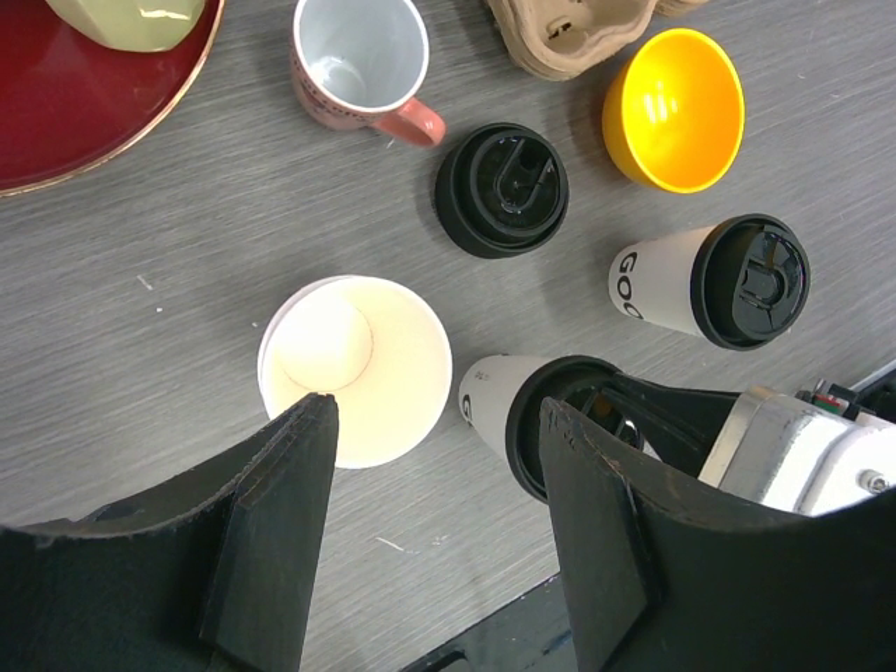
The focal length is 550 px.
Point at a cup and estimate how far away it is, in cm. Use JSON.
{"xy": [356, 339], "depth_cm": 36.0}
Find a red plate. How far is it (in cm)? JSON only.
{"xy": [79, 98], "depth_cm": 30.0}
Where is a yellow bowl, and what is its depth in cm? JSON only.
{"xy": [674, 105], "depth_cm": 42.1}
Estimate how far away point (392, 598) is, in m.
0.411
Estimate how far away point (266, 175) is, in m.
0.345
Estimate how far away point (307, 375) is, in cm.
35.1
